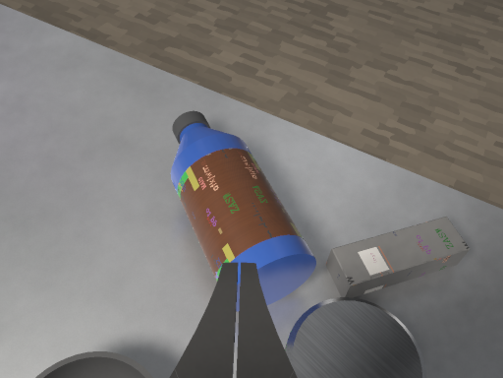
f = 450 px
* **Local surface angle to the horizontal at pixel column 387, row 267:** 2 degrees
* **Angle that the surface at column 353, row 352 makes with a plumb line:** 90 degrees
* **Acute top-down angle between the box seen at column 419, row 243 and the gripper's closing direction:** 19 degrees
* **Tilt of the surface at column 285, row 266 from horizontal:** 90 degrees
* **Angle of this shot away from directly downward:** 38 degrees
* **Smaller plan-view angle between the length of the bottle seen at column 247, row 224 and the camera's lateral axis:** 65 degrees
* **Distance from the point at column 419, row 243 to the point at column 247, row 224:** 135mm
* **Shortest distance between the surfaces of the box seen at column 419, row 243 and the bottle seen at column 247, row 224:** 20mm
